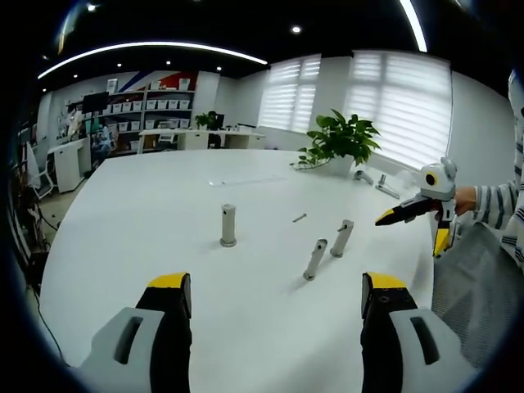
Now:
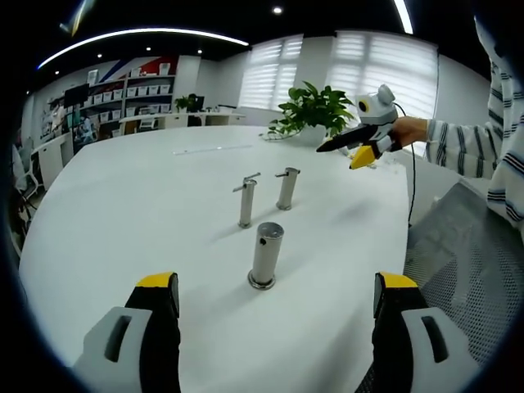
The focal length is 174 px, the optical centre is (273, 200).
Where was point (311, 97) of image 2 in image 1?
[339, 126]
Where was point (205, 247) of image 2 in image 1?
[279, 302]
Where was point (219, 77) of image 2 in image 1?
[238, 95]
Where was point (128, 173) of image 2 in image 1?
[165, 206]
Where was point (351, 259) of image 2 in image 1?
hidden
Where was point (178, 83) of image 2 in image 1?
[197, 99]
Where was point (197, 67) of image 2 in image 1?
[216, 84]
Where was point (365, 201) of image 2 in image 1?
[397, 239]
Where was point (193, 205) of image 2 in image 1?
[253, 254]
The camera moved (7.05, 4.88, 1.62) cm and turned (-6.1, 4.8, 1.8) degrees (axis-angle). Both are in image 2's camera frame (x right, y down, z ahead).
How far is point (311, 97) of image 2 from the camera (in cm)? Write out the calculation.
Same point in image 1: (339, 126)
Lens distortion: too large to triangulate
Depth ≈ 79.9 cm
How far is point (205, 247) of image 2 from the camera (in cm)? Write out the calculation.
Same point in image 1: (279, 302)
Lens distortion: too large to triangulate
Depth ≈ 17.7 cm
